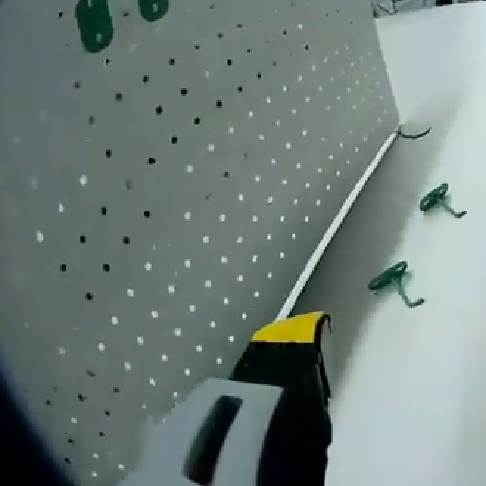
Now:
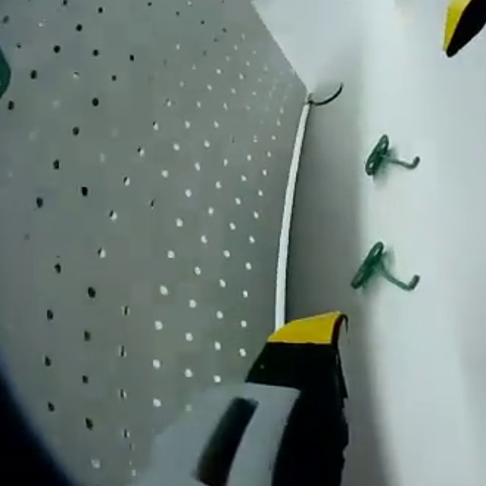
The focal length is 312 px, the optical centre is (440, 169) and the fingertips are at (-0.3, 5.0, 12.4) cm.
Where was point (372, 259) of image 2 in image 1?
[393, 272]
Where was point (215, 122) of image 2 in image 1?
[303, 129]
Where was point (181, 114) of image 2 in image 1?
[275, 113]
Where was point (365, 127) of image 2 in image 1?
[434, 170]
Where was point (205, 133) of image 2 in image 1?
[291, 135]
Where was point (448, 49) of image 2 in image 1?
out of view
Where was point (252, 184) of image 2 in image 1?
[313, 193]
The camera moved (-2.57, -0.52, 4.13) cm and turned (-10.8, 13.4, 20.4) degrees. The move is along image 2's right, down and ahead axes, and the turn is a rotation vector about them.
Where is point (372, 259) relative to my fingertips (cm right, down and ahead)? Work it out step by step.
In image 1: (393, 272)
Lens distortion: too large to triangulate
Depth by eye ≈ 23.7 cm
Right of the camera ≈ -5.4 cm
Down from the camera ≈ 7.2 cm
From the fingertips = (right, down, depth) - fingertips = (-5.4, 7.2, 23.7) - (-0.3, 5.0, 12.4) = (-5.1, 2.2, 11.3) cm
Between the fingers? no
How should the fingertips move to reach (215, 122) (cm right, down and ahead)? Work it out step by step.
In image 1: (303, 129)
Lens distortion: too large to triangulate
Depth by eye ≈ 22.7 cm
Right of the camera ≈ -20.4 cm
Down from the camera ≈ -4.2 cm
From the fingertips = (right, down, depth) - fingertips = (-20.4, -4.2, 22.7) - (-0.3, 5.0, 12.4) = (-20.1, -9.2, 10.3) cm
Between the fingers? no
